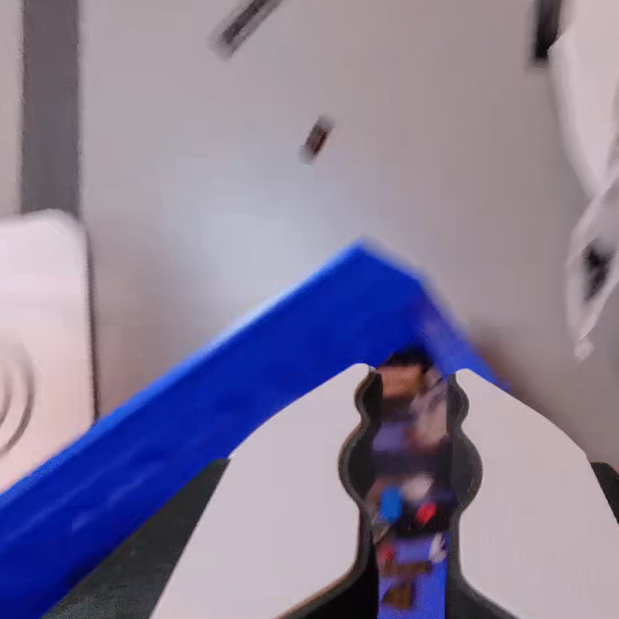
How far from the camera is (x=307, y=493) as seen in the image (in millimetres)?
83

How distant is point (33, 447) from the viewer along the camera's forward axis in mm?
347

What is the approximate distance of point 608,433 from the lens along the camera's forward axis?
0.732 ft

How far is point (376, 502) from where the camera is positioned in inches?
9.92

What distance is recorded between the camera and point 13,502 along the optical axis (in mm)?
223

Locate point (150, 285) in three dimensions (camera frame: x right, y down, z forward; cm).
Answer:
(-9.2, -0.8, 35.0)

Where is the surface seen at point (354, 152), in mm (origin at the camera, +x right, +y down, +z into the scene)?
(32, -88, 320)

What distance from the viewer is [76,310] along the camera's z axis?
0.361m

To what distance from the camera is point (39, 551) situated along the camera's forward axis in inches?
10.63

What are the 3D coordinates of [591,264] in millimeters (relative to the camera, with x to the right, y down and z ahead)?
(95, -15, 158)

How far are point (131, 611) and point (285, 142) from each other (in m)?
0.305

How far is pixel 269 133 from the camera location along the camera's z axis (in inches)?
13.59

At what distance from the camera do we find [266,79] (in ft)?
1.166
